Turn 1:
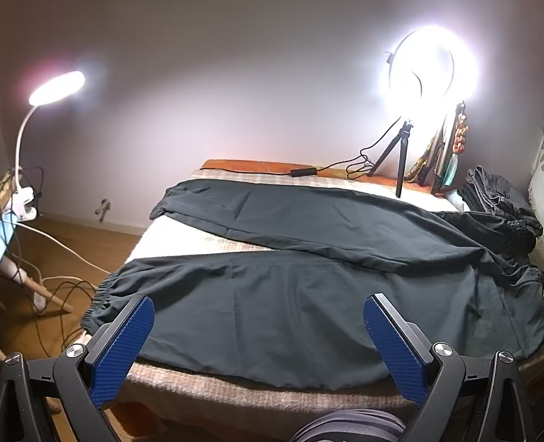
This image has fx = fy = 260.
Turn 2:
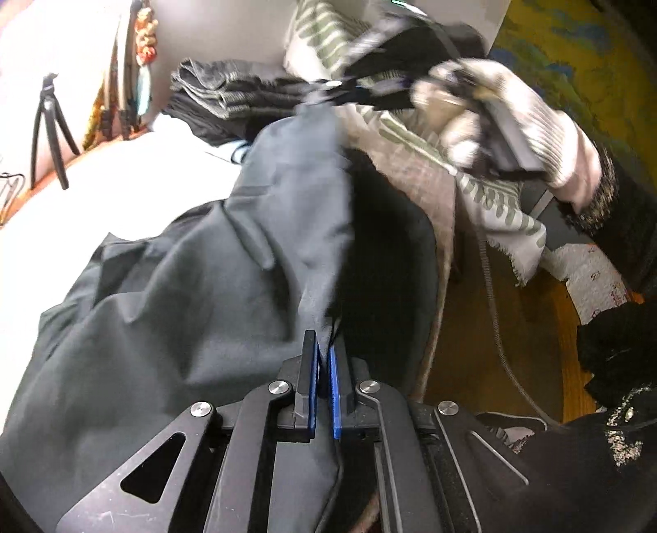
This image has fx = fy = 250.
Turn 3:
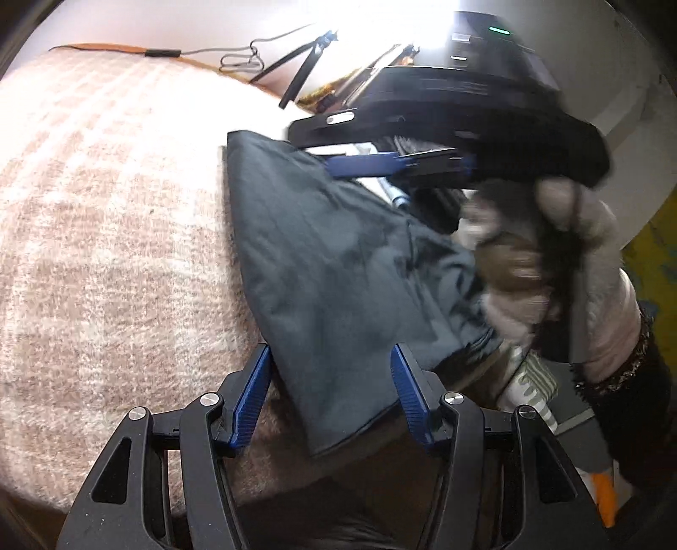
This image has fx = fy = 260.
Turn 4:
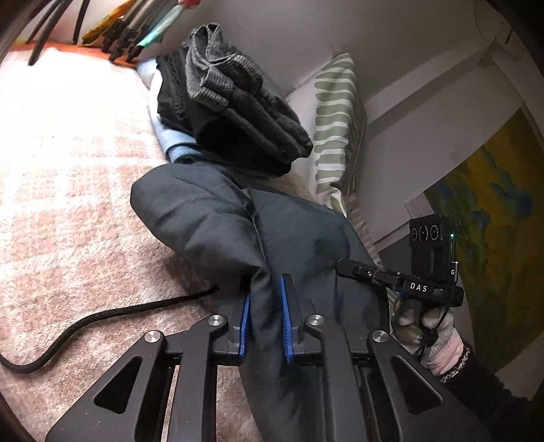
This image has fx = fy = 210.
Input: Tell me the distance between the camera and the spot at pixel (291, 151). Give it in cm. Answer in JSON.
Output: {"value_cm": 22.2}
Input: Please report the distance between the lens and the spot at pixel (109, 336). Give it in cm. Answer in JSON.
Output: {"value_cm": 7.1}
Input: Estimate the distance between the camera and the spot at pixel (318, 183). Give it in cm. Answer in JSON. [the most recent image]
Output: {"value_cm": 56.3}
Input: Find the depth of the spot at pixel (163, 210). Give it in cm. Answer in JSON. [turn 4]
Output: {"value_cm": 9.8}
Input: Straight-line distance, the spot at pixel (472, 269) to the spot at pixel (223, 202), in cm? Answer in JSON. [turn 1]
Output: {"value_cm": 49.3}
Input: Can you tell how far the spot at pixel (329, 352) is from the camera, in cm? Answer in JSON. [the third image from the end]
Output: {"value_cm": 10.5}
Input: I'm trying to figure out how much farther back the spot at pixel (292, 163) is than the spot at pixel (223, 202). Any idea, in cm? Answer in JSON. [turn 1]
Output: {"value_cm": 20.3}
